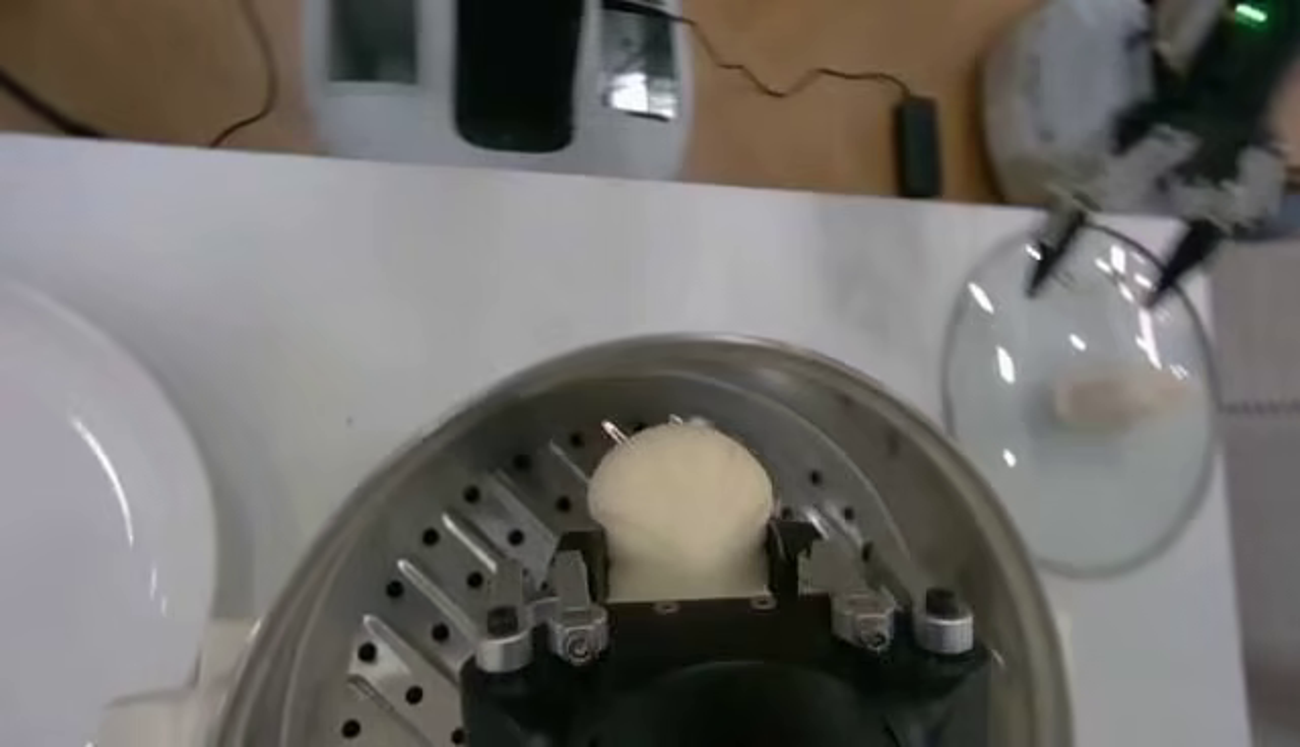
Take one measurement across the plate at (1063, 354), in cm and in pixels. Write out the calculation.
Real size ≈ 28.6 cm
Opposite edges: (992, 254), (1182, 530)
Size in the image = √((1182 - 992)² + (530 - 254)²) = 335 px
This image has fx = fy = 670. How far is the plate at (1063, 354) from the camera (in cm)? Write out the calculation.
Depth = focal length · real size / size in the image = 670 · 28.6 / 335 = 57.2 cm
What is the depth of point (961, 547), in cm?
28.9
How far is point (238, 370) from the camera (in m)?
0.375
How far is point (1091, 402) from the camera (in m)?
0.512
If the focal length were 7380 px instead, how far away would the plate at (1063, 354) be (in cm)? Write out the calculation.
Depth = focal length · real size / size in the image = 7380 · 28.6 / 335 = 630.1 cm
